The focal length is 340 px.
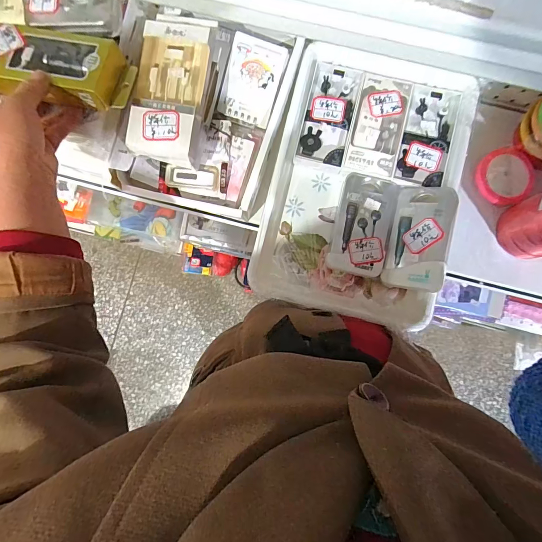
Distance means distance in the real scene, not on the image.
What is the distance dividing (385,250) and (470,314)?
440 mm

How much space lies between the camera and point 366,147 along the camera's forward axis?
50.0cm

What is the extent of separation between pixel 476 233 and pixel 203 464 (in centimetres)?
50.1

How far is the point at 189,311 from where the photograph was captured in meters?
1.36

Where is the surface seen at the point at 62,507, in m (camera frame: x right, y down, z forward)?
(-0.098, 0.111, 0.160)

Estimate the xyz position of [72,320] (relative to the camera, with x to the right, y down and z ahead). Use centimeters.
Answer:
(-19.1, 4.8, 32.8)

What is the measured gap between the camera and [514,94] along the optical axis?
1.713ft

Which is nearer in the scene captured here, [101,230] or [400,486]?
[400,486]

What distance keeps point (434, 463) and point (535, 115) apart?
0.51 m

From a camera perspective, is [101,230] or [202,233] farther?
[101,230]

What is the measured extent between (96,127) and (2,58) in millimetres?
112

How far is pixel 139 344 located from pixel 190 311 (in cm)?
24.5

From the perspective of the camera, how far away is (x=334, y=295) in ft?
1.62

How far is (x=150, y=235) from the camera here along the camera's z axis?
2.720 ft

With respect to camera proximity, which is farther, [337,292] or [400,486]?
[337,292]

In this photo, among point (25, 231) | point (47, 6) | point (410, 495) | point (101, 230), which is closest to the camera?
point (410, 495)

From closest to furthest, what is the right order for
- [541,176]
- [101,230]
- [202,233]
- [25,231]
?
[25,231], [541,176], [202,233], [101,230]

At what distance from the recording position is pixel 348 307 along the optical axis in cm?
47.5

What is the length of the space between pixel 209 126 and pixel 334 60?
0.748 ft

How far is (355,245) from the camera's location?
1.596 ft

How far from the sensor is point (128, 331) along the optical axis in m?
1.37

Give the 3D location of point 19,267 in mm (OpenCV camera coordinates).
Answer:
(-221, -3, 299)

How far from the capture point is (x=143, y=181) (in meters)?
0.51
